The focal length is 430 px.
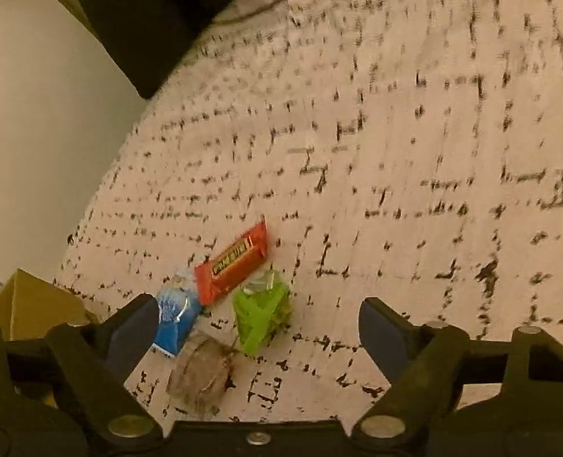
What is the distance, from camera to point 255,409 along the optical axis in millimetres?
230

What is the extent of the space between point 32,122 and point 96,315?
1.14 m

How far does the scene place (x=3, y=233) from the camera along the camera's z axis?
117.2 cm

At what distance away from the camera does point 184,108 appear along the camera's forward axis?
1.527 feet

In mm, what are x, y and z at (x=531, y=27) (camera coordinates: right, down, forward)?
(173, -132, 232)

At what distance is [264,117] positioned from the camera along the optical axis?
36.7 cm

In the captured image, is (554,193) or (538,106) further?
(538,106)

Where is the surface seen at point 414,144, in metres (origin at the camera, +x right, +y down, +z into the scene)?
(0.084, -0.052, 0.260)

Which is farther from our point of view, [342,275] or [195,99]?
[195,99]

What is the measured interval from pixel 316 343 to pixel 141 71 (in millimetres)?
544

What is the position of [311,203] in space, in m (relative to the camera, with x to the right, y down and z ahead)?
(0.020, -0.017, 0.290)

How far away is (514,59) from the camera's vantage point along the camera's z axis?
0.23 m

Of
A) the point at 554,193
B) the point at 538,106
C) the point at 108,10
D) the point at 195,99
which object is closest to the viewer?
the point at 554,193

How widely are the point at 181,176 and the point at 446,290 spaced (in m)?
0.29

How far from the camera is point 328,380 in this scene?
0.21m

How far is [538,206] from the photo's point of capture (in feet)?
0.60

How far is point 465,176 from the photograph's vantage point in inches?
8.74

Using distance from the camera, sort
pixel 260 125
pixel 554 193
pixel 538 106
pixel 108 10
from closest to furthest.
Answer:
pixel 554 193, pixel 538 106, pixel 260 125, pixel 108 10

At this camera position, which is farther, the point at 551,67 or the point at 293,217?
the point at 293,217

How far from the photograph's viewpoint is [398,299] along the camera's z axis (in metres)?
0.21

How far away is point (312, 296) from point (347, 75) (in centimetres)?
18.7

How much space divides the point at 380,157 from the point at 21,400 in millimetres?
253

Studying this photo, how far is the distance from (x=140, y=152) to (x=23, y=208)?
39.36 inches
